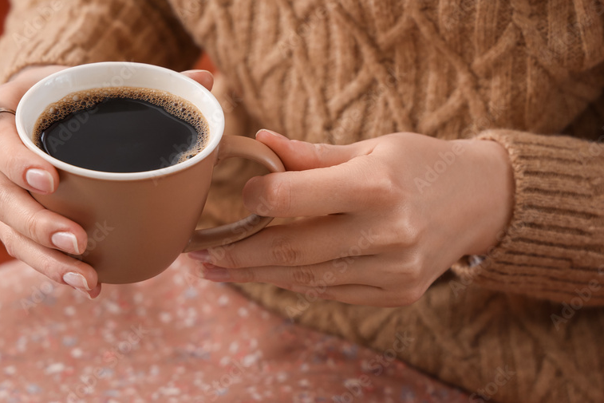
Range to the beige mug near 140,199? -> Estimated at 36.2 centimetres.
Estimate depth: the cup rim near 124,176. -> 35.3 centimetres.
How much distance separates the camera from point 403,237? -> 40.7 centimetres or so.
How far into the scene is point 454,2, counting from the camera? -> Close to 48.5 centimetres.
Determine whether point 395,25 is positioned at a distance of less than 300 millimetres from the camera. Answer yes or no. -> no
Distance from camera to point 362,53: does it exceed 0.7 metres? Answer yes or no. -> no
